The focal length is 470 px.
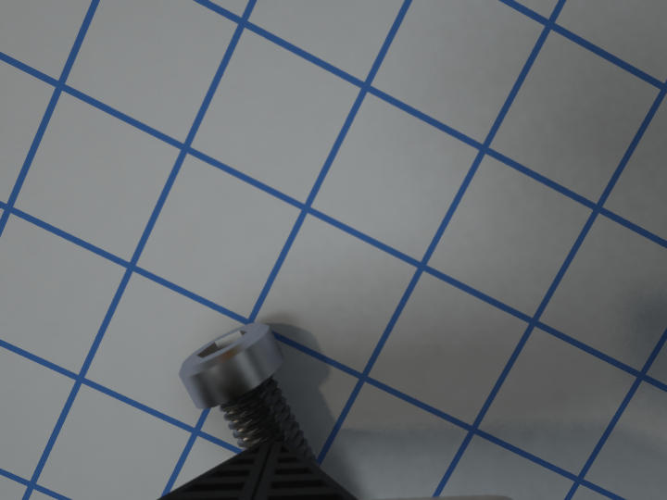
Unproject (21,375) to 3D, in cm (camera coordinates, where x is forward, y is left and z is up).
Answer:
(16.4, 10.9, -4.4)

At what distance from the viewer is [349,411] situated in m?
0.167

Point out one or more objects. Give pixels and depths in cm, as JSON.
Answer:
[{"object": "bolt", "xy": [239, 377], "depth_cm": 13.4}]

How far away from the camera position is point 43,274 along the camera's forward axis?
0.523 feet

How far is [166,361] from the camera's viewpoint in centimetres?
16.4

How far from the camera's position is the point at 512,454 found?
17.0 centimetres

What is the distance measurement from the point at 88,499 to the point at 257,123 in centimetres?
14.8

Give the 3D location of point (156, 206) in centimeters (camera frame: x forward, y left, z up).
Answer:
(15.7, 6.0, 1.4)

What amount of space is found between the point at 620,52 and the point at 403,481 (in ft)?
0.544

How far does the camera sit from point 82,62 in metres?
0.151

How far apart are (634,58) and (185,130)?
5.89 inches

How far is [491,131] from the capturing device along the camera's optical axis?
0.156 metres

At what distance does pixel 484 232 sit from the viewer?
0.525 feet

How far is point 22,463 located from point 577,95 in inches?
9.11

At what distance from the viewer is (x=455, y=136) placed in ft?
0.511
